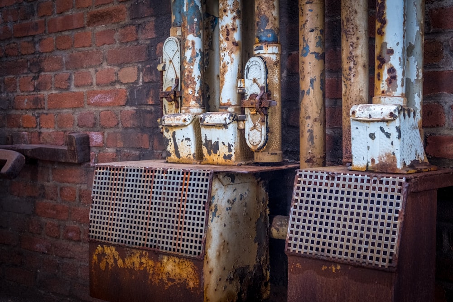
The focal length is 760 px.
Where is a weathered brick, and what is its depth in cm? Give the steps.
Position in the image: (127, 55)
Edges: (107, 57), (147, 52)
Size in the image = √((147 − 107)² + (57 − 52)²) = 40 px
Actual size ≈ 18.7 cm
Distance = focal length × actual size / size in the image = 760 × 18.7 / 40 = 355.3 cm
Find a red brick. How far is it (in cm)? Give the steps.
Position in the image: (127, 140)
Edges: (105, 140), (149, 141)
Size in the image = √((149 − 105)² + (141 − 140)²) = 44 px
Actual size ≈ 20.1 cm
Distance = focal length × actual size / size in the image = 760 × 20.1 / 44 = 347.2 cm
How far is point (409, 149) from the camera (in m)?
2.473
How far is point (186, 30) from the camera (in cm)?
294.7
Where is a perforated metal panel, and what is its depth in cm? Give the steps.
Position in the image: (151, 208)
Edges: (92, 202), (206, 213)
Size in the image = √((206 − 92)² + (213 − 202)²) = 115 px
Actual size ≈ 41.2 cm
Distance = focal length × actual size / size in the image = 760 × 41.2 / 115 = 272.3 cm
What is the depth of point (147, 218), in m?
2.741
